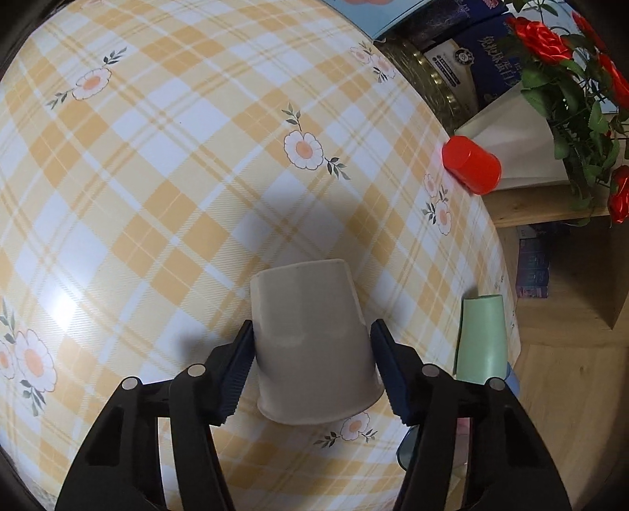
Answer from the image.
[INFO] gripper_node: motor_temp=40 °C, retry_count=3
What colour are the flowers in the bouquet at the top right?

Red, with green leaves

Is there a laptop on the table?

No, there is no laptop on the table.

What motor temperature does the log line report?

The log line reports a motor temperature of 40 °C.

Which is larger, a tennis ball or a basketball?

A basketball is larger than a tennis ball.

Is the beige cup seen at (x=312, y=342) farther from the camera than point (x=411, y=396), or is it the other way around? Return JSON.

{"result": "beige cup seen at (x=312, y=342)"}

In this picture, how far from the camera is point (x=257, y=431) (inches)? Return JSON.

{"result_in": 4.9}

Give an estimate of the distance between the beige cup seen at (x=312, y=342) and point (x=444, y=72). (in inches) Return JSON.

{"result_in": 22.9}

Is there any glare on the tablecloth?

Yes, there is a bright patch of reflected light on the left side of the tablecloth.

